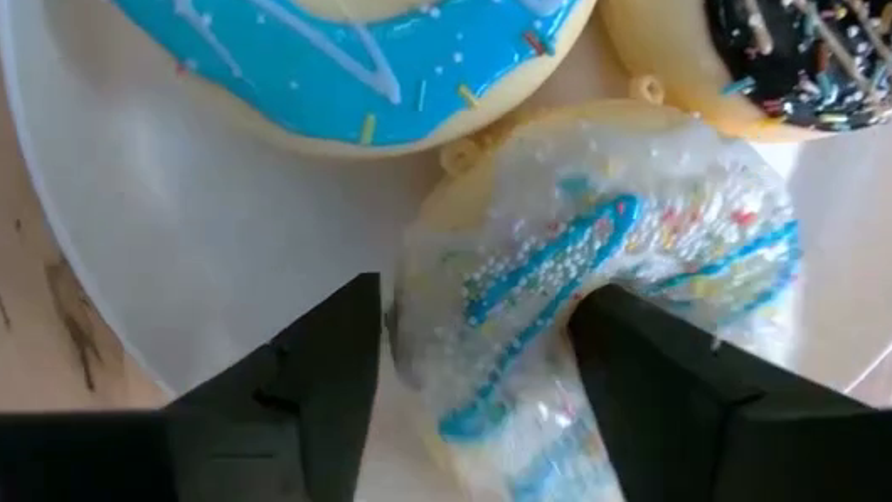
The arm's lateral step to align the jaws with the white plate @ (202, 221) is 5 cm to the left.
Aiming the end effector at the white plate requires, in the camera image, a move up.
